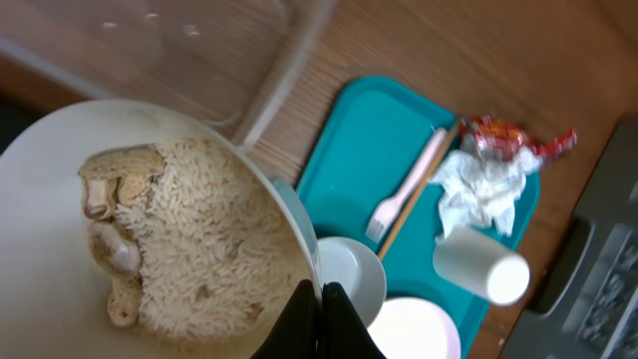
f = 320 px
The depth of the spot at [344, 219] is 37.6 cm.
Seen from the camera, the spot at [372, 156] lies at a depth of 37.4 cm.
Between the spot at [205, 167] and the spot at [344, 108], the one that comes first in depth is the spot at [205, 167].
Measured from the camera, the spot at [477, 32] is 39.0 cm away.
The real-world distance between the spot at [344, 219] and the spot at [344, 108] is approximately 12.6 cm.
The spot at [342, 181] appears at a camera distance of 37.0 cm.
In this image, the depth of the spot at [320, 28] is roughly 34.4 cm.
